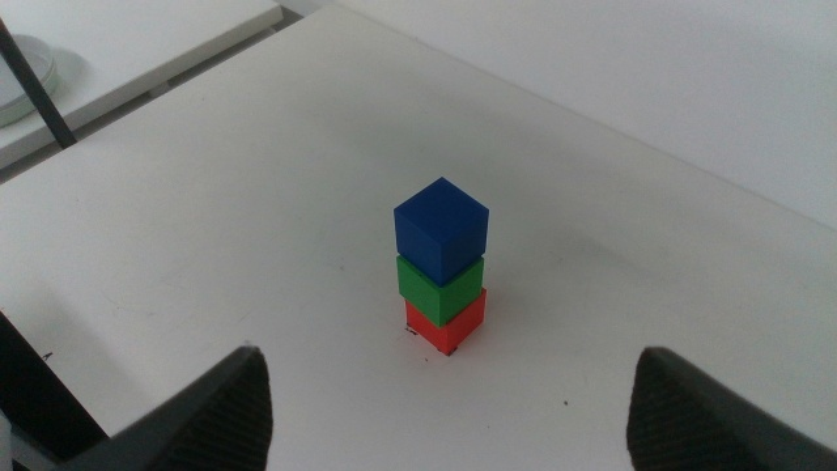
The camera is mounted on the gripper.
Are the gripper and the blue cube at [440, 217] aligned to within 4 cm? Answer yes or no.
no
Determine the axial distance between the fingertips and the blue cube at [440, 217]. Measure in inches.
11
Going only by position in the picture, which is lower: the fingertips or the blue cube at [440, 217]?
the fingertips
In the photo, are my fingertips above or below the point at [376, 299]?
below
